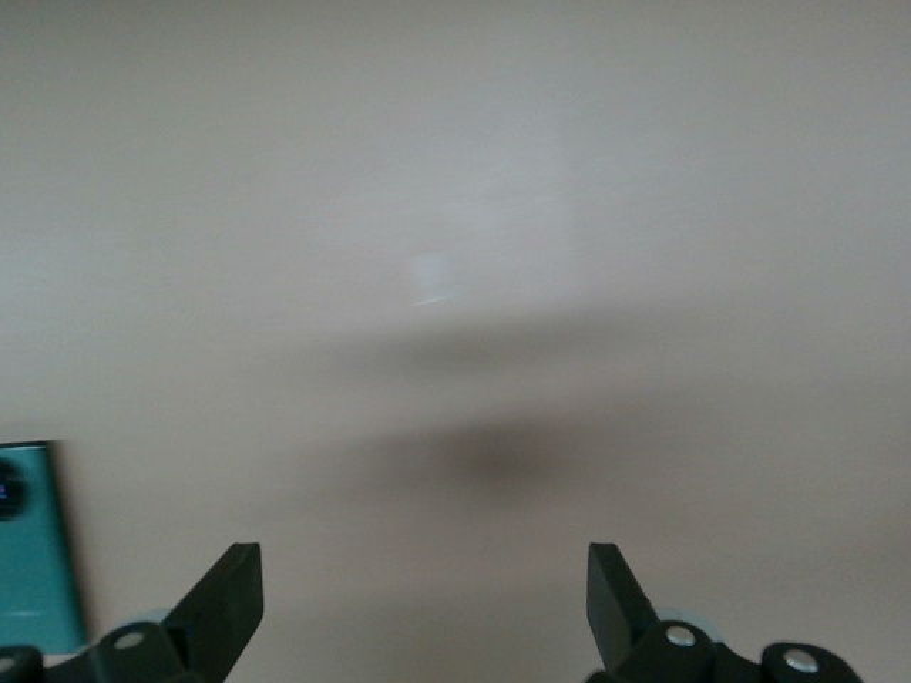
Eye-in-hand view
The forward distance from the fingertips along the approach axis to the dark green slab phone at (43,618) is 216 millimetres.
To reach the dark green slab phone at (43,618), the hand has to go left.
